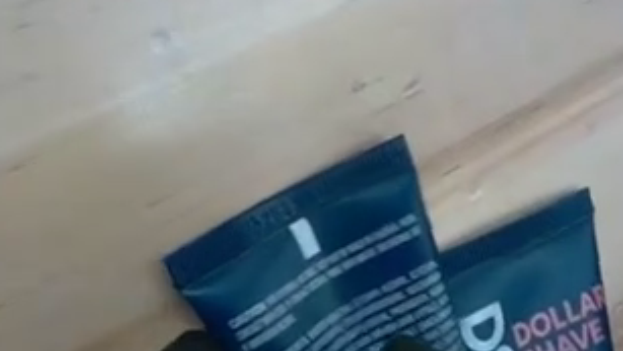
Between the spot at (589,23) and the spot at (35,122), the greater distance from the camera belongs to the spot at (589,23).
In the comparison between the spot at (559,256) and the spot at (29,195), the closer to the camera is the spot at (29,195).
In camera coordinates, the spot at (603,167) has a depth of 11.2 cm.
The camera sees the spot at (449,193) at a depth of 9.9 cm.
